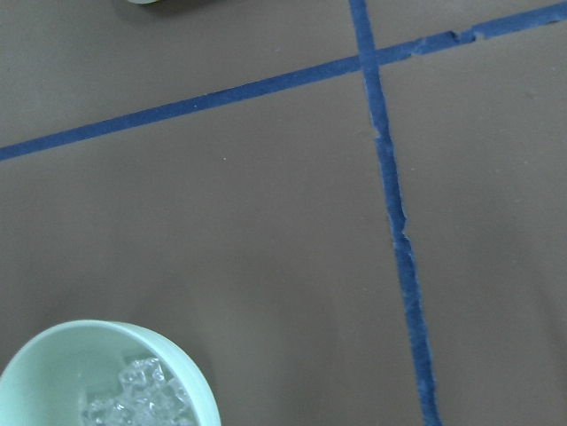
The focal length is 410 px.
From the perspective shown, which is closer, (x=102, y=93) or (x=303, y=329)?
(x=303, y=329)

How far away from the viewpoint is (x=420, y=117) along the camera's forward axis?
234mm

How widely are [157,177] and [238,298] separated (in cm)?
9.8

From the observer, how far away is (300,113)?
0.830 feet

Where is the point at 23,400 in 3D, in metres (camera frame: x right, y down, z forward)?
(-0.152, 0.110, 0.238)

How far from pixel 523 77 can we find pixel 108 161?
0.865 feet

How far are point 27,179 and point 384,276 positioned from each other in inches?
10.42

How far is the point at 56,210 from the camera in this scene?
0.967 feet

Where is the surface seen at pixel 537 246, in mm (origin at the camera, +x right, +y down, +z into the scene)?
(132, 18, 214)

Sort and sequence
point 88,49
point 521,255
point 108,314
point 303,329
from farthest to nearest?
point 88,49
point 108,314
point 303,329
point 521,255

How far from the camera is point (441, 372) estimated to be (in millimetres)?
220

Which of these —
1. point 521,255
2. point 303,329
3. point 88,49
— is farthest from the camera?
point 88,49

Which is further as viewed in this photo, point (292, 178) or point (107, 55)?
point (107, 55)

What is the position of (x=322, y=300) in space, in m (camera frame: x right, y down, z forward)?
(0.022, 0.052, 0.240)

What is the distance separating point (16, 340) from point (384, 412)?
25.8cm

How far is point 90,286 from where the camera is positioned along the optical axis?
28.2cm

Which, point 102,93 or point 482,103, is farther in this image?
point 102,93

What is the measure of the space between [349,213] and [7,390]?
219 mm

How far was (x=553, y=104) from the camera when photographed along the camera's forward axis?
21.7 centimetres

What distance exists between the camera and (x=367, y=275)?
0.769 feet

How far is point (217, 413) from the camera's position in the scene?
227 millimetres

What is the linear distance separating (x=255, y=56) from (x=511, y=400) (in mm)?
246

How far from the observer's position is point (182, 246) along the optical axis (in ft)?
0.87
